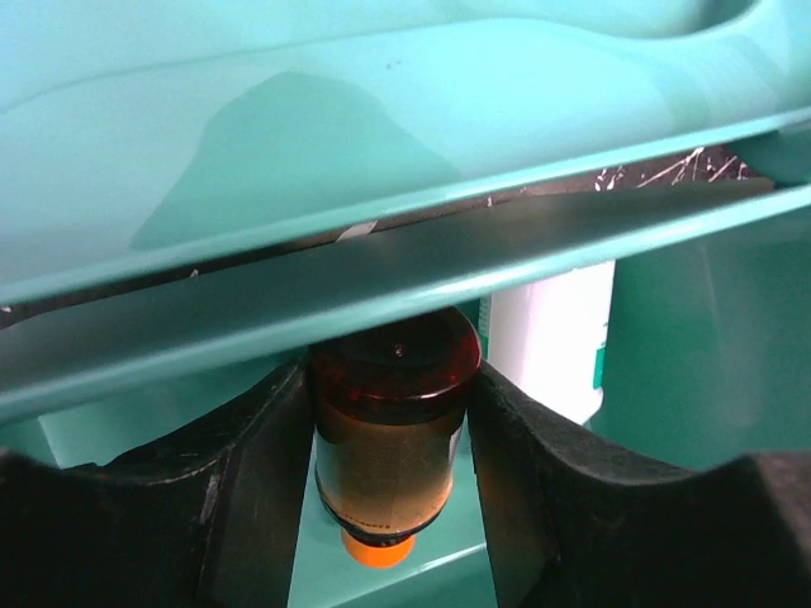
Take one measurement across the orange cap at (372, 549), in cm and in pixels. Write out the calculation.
Physical size ≈ 2.1 cm
Edges: (345, 548), (409, 552)
Apparent size = √((409 - 345)² + (552 - 548)²) = 64 px
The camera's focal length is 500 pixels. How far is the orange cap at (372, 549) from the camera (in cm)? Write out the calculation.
Depth = focal length × physical size / apparent size = 500 × 2.1 / 64 = 16.4 cm
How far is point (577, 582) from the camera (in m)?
0.07
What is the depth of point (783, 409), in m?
0.13
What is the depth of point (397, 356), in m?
0.13
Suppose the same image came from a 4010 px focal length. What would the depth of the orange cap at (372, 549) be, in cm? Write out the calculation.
Depth = focal length × physical size / apparent size = 4010 × 2.1 / 64 = 131.6 cm
